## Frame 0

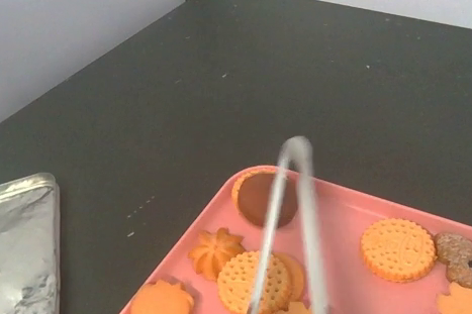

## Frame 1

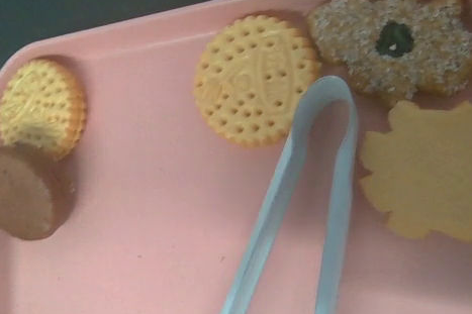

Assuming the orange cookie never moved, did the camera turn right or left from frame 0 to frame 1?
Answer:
Right
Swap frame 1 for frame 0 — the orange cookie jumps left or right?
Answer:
Right
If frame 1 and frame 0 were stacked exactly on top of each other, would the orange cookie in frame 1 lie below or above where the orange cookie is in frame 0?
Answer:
Above
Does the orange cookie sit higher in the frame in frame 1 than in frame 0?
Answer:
Yes
